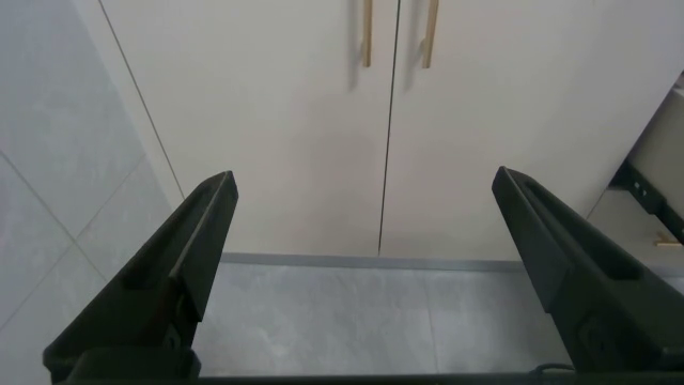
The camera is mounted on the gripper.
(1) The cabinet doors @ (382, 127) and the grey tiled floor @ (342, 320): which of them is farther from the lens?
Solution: grey tiled floor
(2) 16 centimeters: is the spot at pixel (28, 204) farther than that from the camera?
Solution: Yes
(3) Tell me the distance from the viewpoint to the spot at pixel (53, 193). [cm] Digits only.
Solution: 43.3
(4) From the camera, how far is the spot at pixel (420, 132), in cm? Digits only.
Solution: 55.6
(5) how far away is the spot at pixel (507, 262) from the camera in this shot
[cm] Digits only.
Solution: 84.1
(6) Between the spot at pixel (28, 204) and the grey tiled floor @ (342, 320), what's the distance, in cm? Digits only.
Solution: 60.5
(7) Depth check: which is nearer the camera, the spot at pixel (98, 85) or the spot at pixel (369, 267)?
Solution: spot at pixel (98, 85)
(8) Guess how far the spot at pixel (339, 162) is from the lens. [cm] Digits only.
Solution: 60.6
